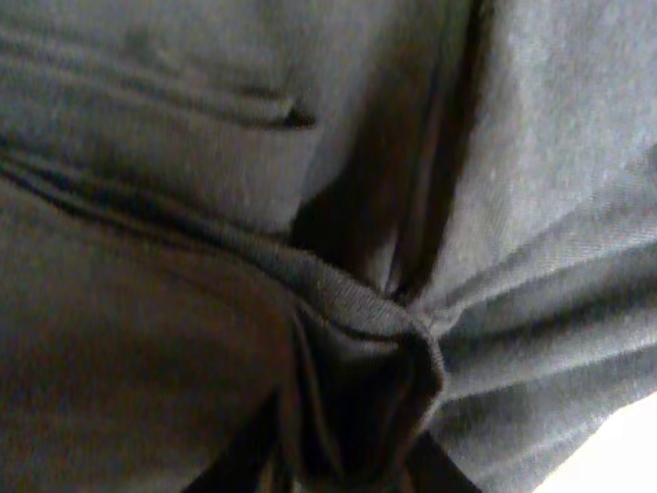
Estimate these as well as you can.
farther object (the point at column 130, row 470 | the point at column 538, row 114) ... the point at column 130, row 470
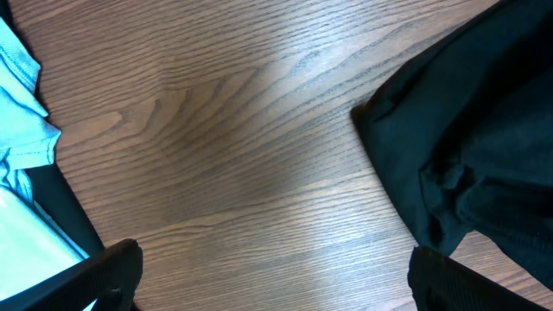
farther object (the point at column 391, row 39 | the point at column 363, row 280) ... the point at column 363, row 280
